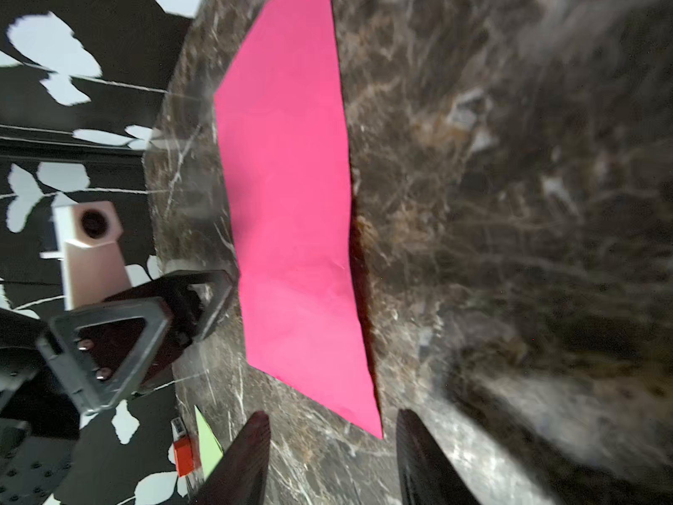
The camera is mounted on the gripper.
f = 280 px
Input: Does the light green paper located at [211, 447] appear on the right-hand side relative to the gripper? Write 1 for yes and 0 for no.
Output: 0
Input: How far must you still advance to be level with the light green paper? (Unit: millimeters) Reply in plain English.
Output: Close to 192 mm.
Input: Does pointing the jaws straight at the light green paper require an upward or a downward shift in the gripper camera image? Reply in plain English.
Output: The gripper should go down.
